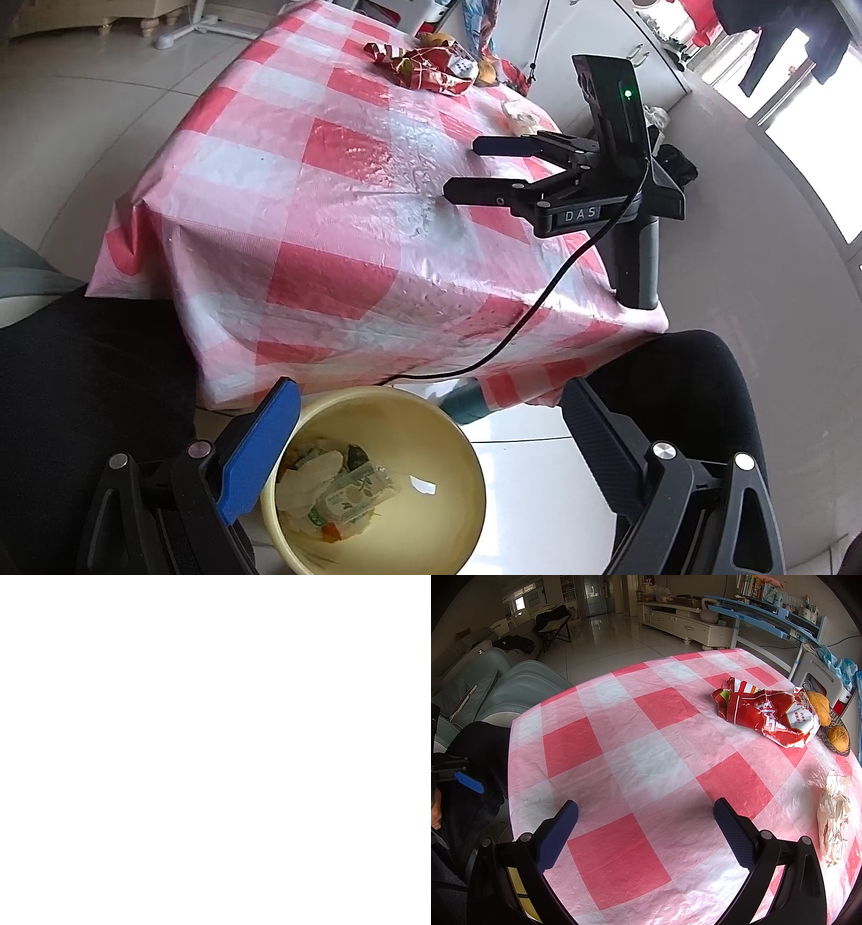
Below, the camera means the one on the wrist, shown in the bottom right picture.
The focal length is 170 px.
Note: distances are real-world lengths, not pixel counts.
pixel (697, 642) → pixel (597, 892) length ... 1.895 metres.
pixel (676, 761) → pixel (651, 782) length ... 0.028 metres.
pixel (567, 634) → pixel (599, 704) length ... 2.908 metres.
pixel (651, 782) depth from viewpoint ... 0.127 metres.
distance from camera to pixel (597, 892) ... 0.079 metres.
